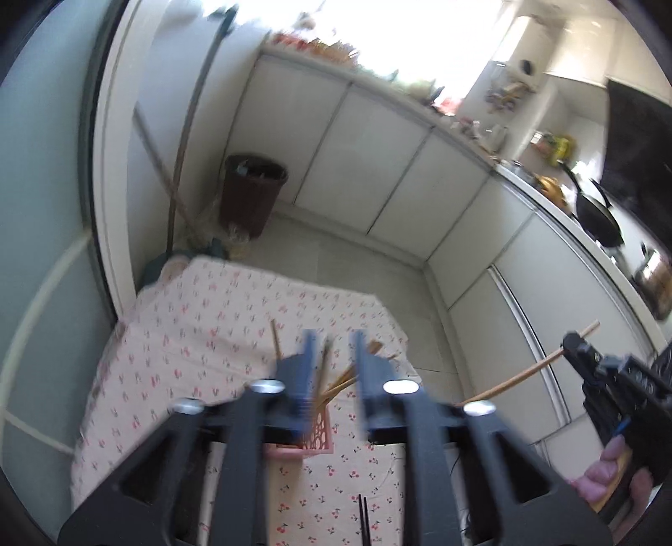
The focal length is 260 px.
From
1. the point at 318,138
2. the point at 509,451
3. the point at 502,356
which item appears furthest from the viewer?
the point at 318,138

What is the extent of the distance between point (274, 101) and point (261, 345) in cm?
94.9

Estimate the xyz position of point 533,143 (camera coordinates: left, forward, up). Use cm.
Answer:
(-119.5, 107.0, 79.4)

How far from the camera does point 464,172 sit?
3.513ft

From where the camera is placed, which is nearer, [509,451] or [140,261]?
[509,451]

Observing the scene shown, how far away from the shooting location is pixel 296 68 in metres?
0.779

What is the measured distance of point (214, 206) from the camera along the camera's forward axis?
910 mm

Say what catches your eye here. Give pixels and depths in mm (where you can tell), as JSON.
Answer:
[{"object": "pink basket", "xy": [319, 435], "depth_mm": 291}, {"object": "wooden chopstick", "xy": [525, 374]}]

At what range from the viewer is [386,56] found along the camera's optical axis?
3.705 ft

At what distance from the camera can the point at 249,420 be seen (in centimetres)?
6.1

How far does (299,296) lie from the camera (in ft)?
1.826

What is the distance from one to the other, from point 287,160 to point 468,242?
0.925m

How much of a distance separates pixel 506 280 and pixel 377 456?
2.701 ft

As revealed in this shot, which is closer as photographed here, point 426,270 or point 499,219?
point 499,219

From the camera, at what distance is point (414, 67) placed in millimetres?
1055

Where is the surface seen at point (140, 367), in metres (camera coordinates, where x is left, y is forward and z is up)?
(0.303, 0.298, -0.144)

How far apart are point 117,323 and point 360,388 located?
465 mm

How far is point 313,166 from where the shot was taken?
107.4cm
